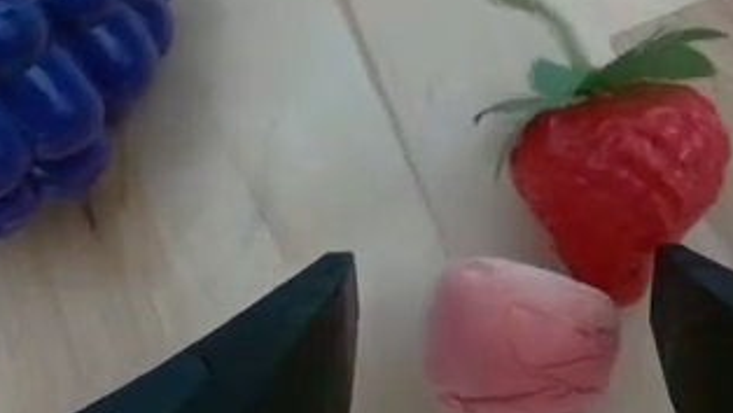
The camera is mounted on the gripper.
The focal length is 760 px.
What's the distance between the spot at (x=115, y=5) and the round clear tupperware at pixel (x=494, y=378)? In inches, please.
not in view

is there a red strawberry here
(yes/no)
yes

